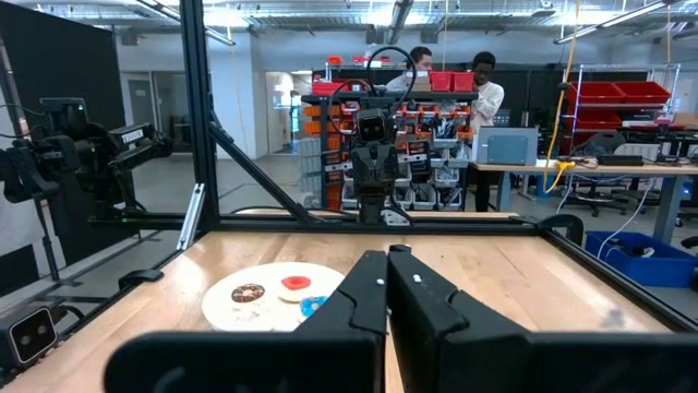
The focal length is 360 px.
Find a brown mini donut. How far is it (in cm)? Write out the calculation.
Pixel: (248, 293)
Edge pixels: (232, 293), (264, 293)
Size in the image = 264 - 232 = 32 px
Real size ~ 4.2 cm
Distance from the camera = focal length * real size / size in the image = 360 * 4.2 / 32 = 47.2 cm
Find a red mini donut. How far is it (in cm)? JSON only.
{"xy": [297, 283], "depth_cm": 49.7}
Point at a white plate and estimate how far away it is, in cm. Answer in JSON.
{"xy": [267, 314], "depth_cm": 44.4}
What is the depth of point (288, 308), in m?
0.457
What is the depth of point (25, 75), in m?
2.091
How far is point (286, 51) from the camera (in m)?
4.853
